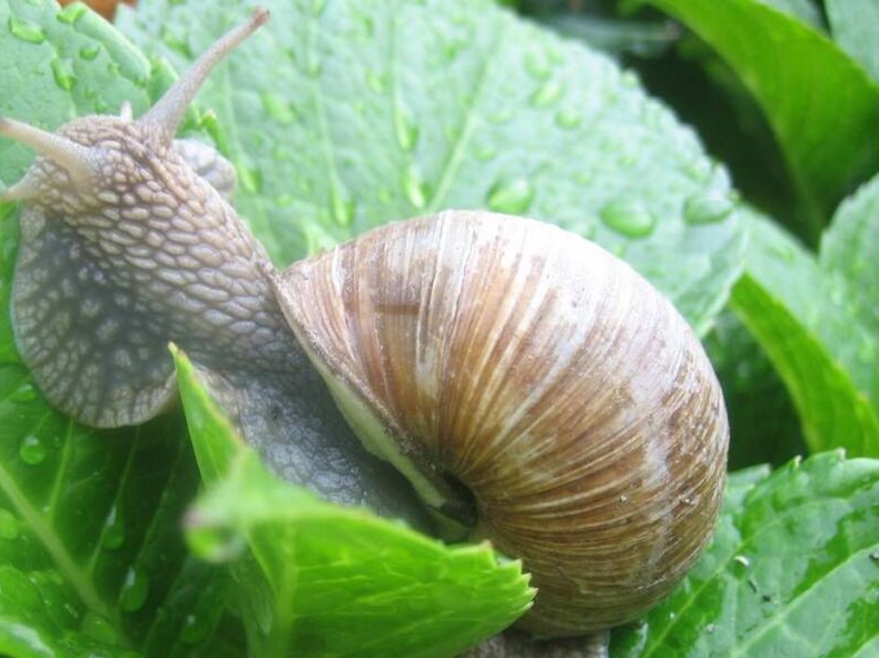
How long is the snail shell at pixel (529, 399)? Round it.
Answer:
about 0.04 meters
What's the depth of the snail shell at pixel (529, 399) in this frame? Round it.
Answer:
about 0.14 meters
